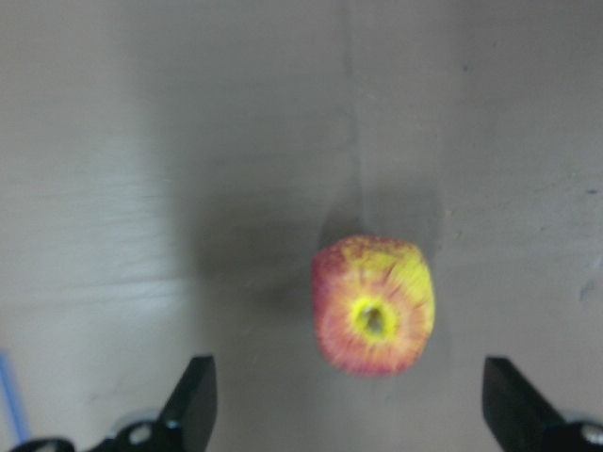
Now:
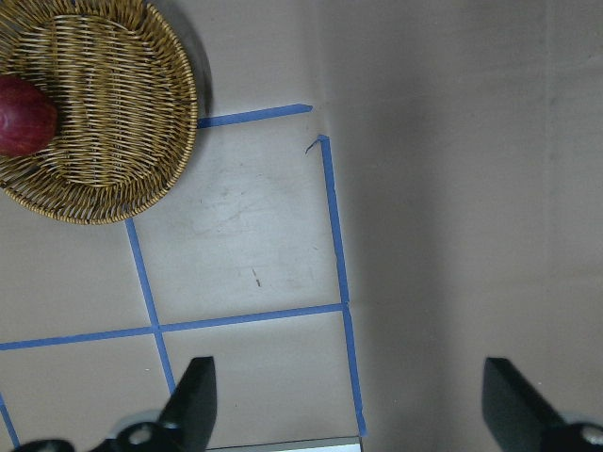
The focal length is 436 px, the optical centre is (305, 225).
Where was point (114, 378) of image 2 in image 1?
out of view
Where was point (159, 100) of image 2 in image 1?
out of view
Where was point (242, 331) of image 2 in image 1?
out of view
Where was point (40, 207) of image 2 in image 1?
out of view
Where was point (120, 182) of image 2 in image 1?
out of view
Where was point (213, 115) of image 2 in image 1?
out of view
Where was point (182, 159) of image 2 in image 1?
out of view
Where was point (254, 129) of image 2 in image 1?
out of view
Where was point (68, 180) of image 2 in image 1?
out of view
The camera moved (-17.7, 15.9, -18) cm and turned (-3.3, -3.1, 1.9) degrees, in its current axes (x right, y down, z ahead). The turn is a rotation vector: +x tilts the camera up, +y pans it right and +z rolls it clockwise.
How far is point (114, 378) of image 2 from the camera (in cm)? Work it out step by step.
Match in image 1: out of view, so can't triangulate
Depth by eye ≈ 55.5 cm
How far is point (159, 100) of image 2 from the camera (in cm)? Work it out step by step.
Match in image 1: out of view, so can't triangulate
Depth by eye ≈ 45.9 cm
